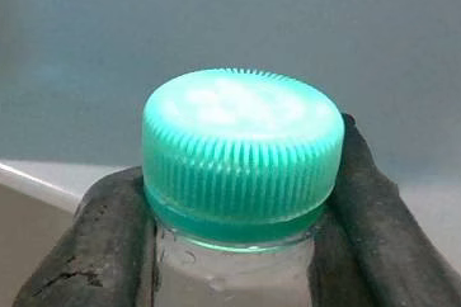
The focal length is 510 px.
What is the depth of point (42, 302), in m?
0.061
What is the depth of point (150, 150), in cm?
7.7
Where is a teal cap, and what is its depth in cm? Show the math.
Position in the image: (243, 142)
Endpoints: (144, 156), (339, 156)
Span in pixels = 339 - 144 = 195 px
Actual span ≈ 2.9 cm
Distance from the camera = focal length * actual span / span in pixels = 510 * 2.9 / 195 = 7.6 cm
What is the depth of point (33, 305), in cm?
6.1
